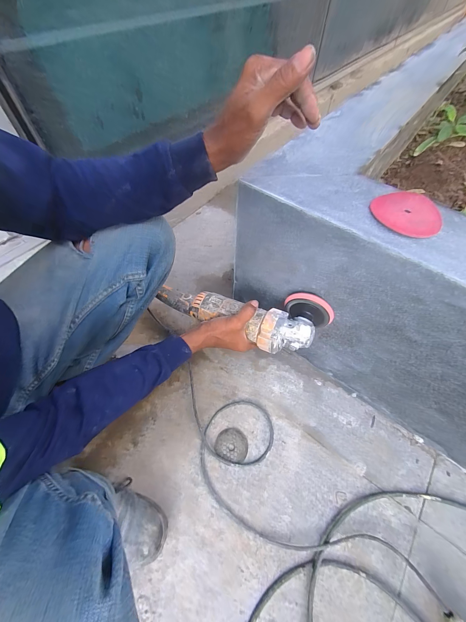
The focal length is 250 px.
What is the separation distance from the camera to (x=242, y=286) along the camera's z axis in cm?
60.7

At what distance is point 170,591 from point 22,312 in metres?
0.525

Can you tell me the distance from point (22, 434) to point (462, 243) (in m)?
0.583

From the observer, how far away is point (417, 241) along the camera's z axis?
0.336m

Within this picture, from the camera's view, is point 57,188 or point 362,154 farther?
point 362,154

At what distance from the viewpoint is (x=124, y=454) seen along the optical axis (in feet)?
1.774

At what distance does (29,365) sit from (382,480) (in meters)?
0.692

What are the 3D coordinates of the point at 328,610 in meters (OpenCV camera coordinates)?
(0.160, 0.503, 0.420)

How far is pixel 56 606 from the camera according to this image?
0.455 ft

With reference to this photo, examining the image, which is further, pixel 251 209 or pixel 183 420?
pixel 183 420

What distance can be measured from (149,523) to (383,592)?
420mm

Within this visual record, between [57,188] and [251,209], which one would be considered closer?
[57,188]

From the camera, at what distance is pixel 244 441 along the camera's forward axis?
55.9 cm

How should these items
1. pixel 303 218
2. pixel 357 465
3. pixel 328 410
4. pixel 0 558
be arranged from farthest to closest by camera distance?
pixel 328 410 > pixel 357 465 > pixel 303 218 > pixel 0 558

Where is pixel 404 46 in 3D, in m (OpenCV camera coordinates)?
(1.269, -1.956, 1.846)

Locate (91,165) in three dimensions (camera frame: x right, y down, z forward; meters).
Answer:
(-0.174, -0.179, 0.308)

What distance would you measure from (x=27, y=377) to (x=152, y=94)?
0.758 metres

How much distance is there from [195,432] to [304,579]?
31.4 centimetres

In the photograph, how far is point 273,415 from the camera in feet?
1.940

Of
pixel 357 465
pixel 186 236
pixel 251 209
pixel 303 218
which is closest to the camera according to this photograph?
pixel 303 218

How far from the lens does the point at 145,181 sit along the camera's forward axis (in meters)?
0.308

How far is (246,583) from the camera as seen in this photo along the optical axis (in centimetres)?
43.7

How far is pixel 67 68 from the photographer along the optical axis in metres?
0.519
